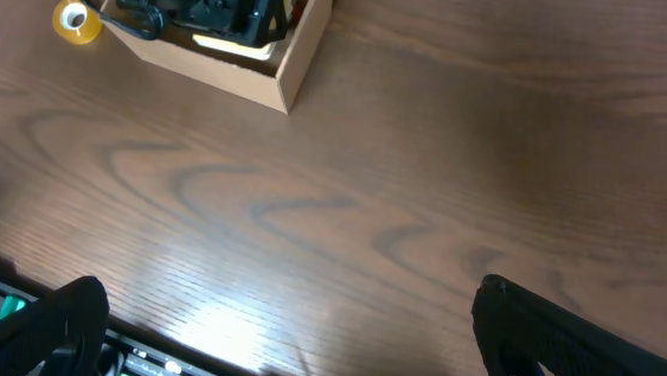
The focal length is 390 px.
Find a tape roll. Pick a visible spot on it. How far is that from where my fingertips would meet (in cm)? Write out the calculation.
Where the fingertips would meet: at (283, 305), depth ≈ 9.5 cm
Tape roll: at (78, 24), depth ≈ 47.5 cm
Forward = object depth − fingertip depth = 47.5 − 9.5 = 38.0 cm
Right of the fingertips ≈ -25.6 cm
Down from the fingertips ≈ -20.9 cm
Total distance = √(forward² + right² + down²) = √(38.0² + (-25.6)² + (-20.9)²) = 50.4 cm
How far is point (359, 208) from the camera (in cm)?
41.1
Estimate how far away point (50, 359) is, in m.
0.085
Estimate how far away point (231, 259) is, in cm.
41.5
